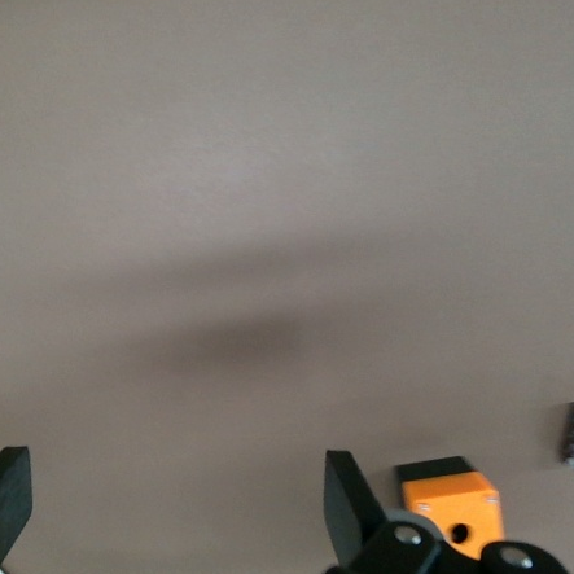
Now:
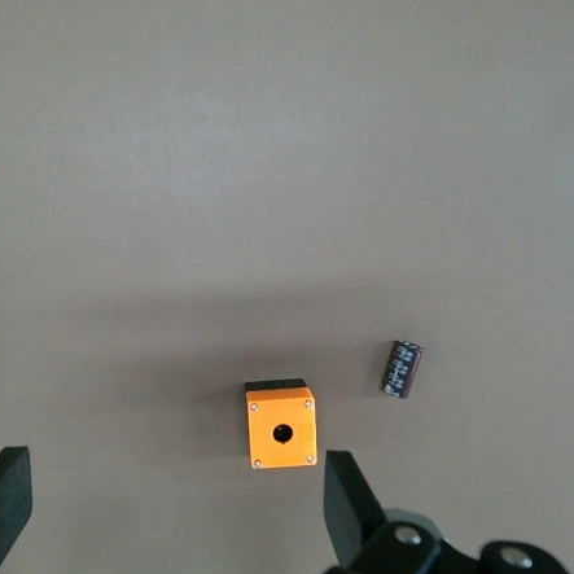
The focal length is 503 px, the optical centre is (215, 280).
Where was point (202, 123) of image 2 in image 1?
[322, 177]
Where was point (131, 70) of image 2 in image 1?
[232, 125]
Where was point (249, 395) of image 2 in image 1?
[410, 489]
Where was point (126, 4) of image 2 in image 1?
[220, 50]
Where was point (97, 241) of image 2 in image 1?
[211, 325]
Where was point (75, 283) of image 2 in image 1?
[190, 374]
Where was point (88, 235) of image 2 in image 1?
[200, 319]
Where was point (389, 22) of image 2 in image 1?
[539, 29]
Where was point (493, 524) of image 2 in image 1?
out of view
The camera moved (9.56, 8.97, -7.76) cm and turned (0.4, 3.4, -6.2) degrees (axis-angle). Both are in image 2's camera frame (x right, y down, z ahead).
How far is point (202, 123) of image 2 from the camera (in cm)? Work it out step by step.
Match in image 1: (322, 177)
Lens distortion: small
With the camera's turn undone = (322, 177) rotated by (-0.4, -3.4, 6.2) degrees = (301, 192)
Parallax in x = 301 - 202 = 99 px
Pixels from centre = 301 - 215 = 86 px
Depth = (focal length * move right - pixels from centre * move ahead) / parallax = (503 * 9.56 - 86 * (-7.76)) / 99 = (4808.68 - (-667.36)) / 99 = 5476.04 / 99 = 55.3 cm
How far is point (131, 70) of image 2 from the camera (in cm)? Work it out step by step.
Match in image 1: (232, 125)
Lens distortion: small
With the camera's turn undone = (232, 125) rotated by (-0.4, -3.4, 6.2) degrees = (219, 130)
Parallax in x = 219 - 131 = 88 px
Pixels from centre = 219 - 215 = 4 px
Depth = (focal length * move right - pixels from centre * move ahead) / parallax = (503 * 9.56 - 4 * (-7.76)) / 88 = (4808.68 - (-31.04)) / 88 = 4839.72 / 88 = 55.0 cm
